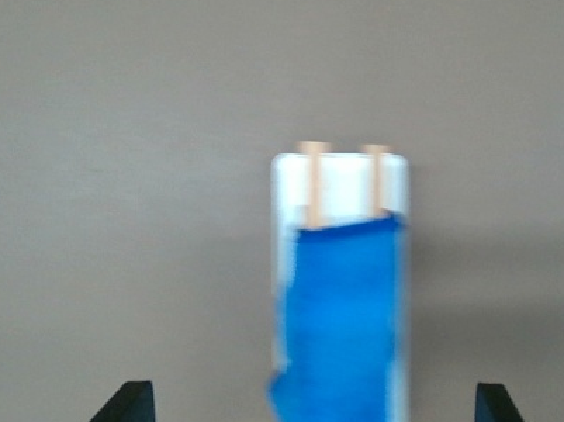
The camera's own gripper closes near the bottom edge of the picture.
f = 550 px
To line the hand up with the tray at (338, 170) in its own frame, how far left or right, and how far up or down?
right: 0.2 cm; up: 7.0 cm
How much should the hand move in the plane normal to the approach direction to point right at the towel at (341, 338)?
right: 0.5 cm; down: 3.3 cm
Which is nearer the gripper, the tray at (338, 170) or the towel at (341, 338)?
the towel
